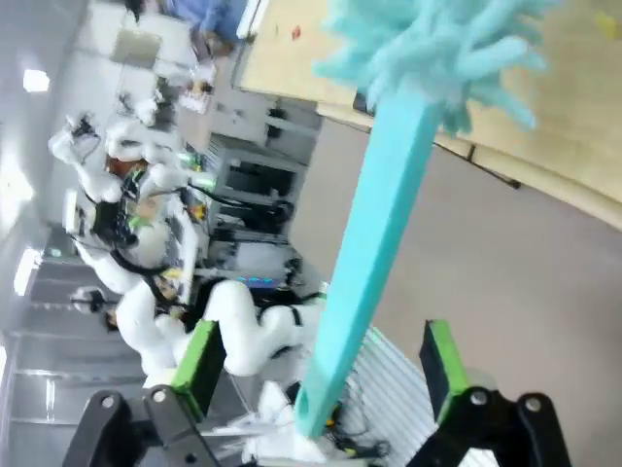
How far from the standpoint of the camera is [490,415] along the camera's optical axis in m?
0.084

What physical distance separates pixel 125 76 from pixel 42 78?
69.12 inches

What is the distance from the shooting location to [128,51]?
15.346 feet

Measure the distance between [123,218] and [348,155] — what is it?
0.561 meters

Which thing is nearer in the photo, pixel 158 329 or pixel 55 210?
pixel 158 329

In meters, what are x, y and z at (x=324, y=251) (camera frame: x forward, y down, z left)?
(0.945, 0.030, -0.036)

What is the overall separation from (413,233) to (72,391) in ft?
12.556

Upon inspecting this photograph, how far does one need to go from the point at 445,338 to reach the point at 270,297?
7.954 ft

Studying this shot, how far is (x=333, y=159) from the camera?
36.74 inches

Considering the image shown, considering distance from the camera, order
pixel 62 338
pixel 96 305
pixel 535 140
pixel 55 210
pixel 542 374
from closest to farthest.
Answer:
pixel 535 140, pixel 542 374, pixel 96 305, pixel 62 338, pixel 55 210

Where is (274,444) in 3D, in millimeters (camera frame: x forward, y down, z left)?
(1158, 760, 135)

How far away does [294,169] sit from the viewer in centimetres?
245.8

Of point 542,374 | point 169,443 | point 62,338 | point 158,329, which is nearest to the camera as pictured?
point 169,443

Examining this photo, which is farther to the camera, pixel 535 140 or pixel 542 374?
pixel 542 374

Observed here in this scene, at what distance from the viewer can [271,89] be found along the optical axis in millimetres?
516

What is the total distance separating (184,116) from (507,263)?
2.693m

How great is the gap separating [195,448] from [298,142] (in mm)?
2859

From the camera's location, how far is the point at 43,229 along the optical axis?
16.505 ft

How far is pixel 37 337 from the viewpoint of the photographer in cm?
317.5

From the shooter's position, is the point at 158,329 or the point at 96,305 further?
the point at 96,305

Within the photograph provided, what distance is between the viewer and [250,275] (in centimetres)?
261.8

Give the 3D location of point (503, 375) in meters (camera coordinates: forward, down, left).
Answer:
(0.497, 0.225, -0.323)

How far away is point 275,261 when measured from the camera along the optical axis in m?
2.662
